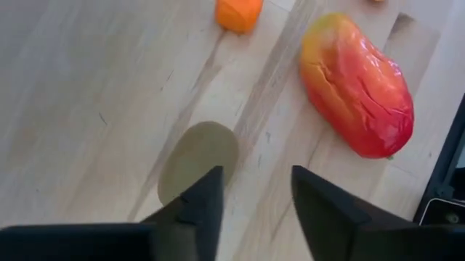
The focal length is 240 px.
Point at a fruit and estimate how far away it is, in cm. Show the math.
Location: (352, 78)
Endpoints: (306, 31), (406, 142)
Apparent size = sqrt((406 - 306)^2 + (142 - 31)^2) = 149 px
Real size ≈ 11.1 cm
Distance from the camera = focal length * real size / apparent size = 240 * 11.1 / 149 = 17.9 cm
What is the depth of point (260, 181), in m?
0.199
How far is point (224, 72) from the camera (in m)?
0.203
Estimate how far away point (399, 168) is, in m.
0.213
